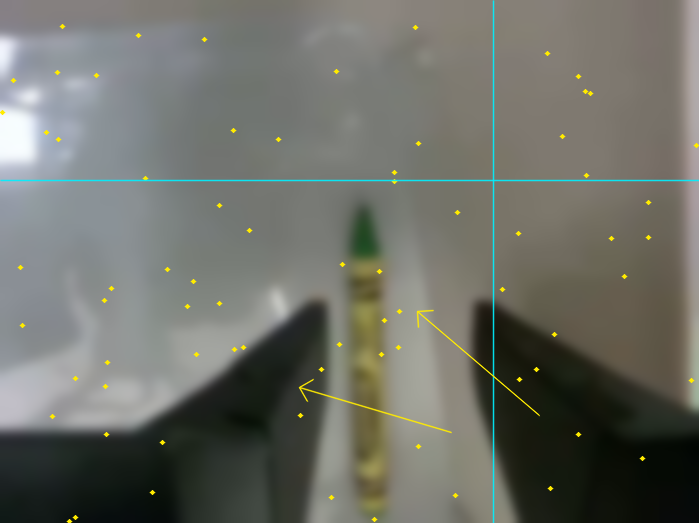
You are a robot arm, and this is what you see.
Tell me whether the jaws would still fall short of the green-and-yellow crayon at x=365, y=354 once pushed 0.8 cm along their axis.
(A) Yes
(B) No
(A) Yes

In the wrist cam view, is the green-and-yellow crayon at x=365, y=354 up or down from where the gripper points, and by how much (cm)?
down by 1.9 cm

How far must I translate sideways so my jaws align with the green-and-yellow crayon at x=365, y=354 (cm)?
left by 1.0 cm

